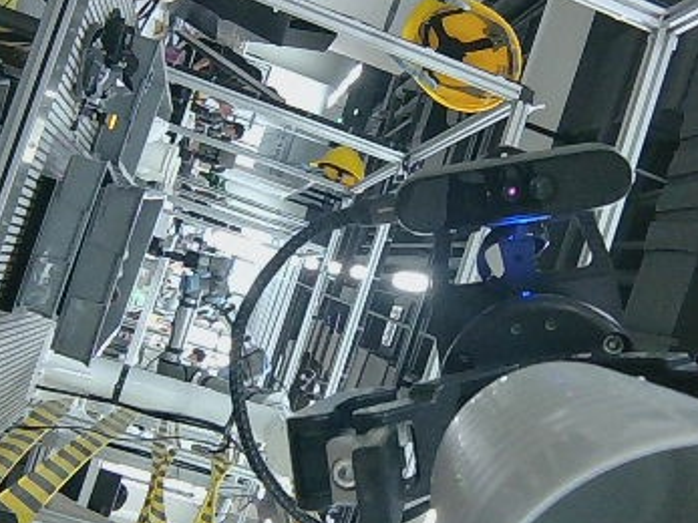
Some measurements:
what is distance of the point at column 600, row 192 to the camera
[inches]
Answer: 12.9
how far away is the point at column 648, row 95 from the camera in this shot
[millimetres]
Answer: 1317
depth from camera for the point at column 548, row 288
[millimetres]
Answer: 325
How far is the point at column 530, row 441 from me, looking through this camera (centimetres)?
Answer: 15.2
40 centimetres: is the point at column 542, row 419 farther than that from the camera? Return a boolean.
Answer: False
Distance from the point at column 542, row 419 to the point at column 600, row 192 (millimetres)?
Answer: 185
